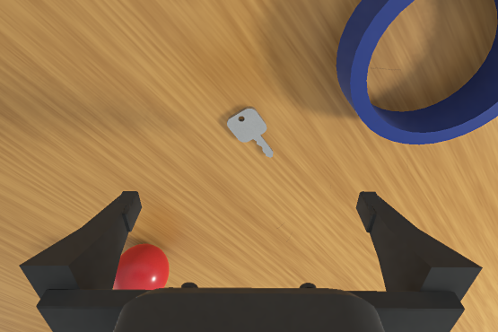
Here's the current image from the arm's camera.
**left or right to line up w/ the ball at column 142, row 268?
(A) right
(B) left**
B

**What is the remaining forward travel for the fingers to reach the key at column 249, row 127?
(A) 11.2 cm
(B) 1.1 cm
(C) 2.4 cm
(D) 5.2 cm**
D

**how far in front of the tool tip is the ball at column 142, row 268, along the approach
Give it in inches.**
1.1 in

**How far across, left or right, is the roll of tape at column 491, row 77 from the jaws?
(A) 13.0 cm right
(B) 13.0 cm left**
A

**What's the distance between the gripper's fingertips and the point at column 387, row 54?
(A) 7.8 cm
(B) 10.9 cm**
B

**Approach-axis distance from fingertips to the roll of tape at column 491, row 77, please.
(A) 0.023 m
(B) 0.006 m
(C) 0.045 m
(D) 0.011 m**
C

